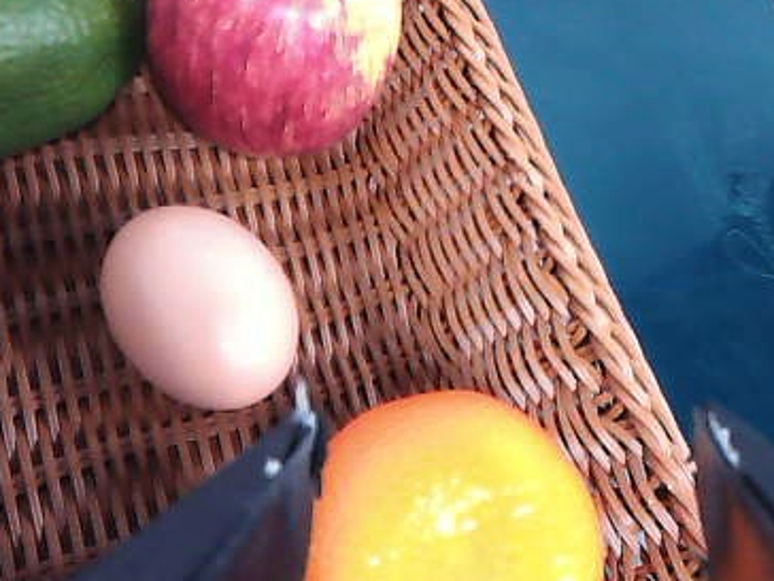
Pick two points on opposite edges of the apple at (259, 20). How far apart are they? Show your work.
True span: about 6.7 cm
Endpoints: (149, 20), (398, 20)
Span in the image = 398 - 149 = 249 px
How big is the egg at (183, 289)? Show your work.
True span: about 5.7 cm
Endpoints: (122, 228), (277, 383)
Span in the image = sqrt((277 - 122)^2 + (383 - 228)^2) = 219 px
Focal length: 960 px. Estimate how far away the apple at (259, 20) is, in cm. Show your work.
Distance = focal length * true span / span in the image = 960 * 6.7 / 249 = 25.8 cm
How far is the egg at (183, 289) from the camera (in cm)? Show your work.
Distance = focal length * true span / span in the image = 960 * 5.7 / 219 = 25.0 cm
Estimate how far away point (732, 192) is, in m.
0.379
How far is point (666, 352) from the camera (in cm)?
33.6
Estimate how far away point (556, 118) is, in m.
0.366
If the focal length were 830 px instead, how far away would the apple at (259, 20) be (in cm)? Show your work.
Distance = focal length * true span / span in the image = 830 * 6.7 / 249 = 22.3 cm
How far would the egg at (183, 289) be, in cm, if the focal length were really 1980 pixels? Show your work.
Distance = focal length * true span / span in the image = 1980 * 5.7 / 219 = 51.5 cm
